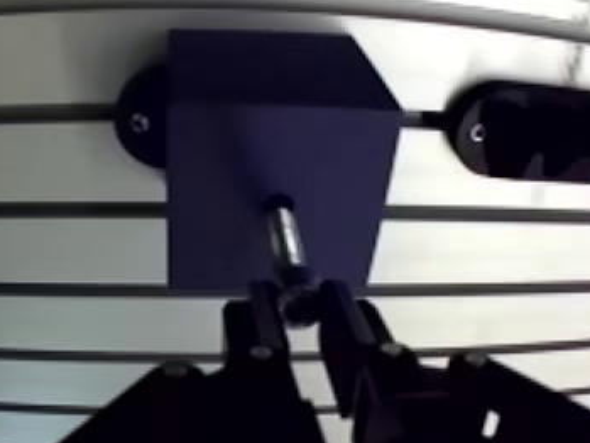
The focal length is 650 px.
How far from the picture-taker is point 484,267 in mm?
343

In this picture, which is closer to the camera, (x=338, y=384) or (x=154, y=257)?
(x=338, y=384)

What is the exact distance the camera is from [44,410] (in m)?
0.37

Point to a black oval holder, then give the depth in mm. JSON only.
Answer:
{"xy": [545, 131], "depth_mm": 268}

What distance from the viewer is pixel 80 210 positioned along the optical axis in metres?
0.29

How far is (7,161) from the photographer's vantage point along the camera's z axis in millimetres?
268

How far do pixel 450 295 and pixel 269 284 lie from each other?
20.7cm

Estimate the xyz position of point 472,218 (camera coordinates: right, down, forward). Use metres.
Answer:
(0.092, -0.002, 0.325)

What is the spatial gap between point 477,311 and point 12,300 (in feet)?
0.85

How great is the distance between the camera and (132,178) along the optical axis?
0.28 metres

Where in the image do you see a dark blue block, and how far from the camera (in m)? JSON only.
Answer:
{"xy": [273, 139], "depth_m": 0.201}

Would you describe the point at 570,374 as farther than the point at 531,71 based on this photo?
Yes

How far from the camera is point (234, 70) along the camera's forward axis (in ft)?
0.71

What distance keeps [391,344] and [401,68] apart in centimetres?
15.8

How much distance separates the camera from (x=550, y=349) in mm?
398

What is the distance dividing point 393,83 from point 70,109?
13.9 centimetres

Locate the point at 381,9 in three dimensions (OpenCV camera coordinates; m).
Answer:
(0.038, -0.087, 0.257)

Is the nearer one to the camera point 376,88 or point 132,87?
point 376,88

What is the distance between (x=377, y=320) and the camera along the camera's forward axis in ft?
0.54
